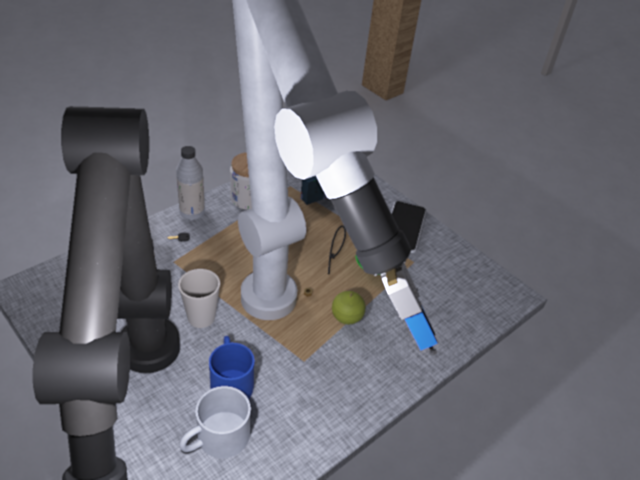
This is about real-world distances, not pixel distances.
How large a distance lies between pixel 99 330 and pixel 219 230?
2.306 feet

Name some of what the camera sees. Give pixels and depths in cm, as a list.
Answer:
- cup (200, 287): 124.3 cm

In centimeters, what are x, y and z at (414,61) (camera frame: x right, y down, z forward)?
(54.9, -103.7, 380.0)

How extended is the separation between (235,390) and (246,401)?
0.087ft

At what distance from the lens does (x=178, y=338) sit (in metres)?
1.177

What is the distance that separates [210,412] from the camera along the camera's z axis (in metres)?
1.092

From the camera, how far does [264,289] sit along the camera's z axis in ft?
4.056

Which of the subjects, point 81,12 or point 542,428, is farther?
point 81,12

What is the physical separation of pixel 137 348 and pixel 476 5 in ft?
13.159

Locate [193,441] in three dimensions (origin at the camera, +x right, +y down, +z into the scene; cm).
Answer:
(-20.7, 32.9, 106.9)

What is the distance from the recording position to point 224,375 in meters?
1.162

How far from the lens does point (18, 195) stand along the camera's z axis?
8.796 ft

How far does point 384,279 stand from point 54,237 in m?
2.038

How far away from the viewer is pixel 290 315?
1279mm

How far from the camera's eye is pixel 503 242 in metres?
2.715

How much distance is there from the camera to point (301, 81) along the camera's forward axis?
0.777 metres

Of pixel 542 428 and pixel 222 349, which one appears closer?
pixel 222 349

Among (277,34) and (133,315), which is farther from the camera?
(133,315)
